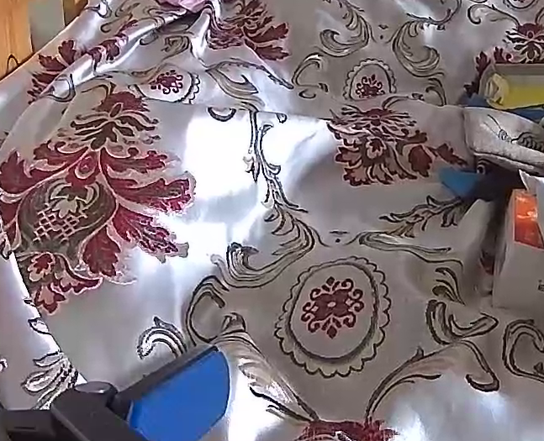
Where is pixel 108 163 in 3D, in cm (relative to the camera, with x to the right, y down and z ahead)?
(-10.9, -3.6, 40.2)

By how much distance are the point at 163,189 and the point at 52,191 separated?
7.6 centimetres

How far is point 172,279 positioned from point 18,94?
33.7 cm

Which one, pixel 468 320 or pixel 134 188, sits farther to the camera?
pixel 134 188

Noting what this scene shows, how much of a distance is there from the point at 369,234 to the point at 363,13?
0.457 m

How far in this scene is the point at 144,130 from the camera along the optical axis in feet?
1.386

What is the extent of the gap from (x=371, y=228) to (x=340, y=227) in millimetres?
23

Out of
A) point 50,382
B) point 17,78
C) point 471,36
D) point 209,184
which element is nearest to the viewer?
point 50,382

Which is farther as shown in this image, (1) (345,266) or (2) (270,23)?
(2) (270,23)

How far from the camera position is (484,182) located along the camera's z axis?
0.457 m

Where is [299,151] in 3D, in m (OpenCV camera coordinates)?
(0.022, -0.054, 0.500)

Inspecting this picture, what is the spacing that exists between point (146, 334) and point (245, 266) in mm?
109

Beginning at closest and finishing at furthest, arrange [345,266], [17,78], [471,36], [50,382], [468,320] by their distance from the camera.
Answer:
1. [50,382]
2. [468,320]
3. [345,266]
4. [17,78]
5. [471,36]

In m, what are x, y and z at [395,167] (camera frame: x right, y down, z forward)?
(0.107, -0.046, 0.538)

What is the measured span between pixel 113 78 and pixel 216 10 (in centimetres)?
33.3

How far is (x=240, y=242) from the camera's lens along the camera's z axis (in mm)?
435

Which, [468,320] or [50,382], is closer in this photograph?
[50,382]

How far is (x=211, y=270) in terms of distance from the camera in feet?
1.279

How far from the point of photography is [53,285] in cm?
34.5

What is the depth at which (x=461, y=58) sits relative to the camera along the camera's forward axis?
74.4cm

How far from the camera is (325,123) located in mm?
524

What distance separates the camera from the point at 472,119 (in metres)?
0.441

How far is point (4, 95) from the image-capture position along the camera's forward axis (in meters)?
0.561
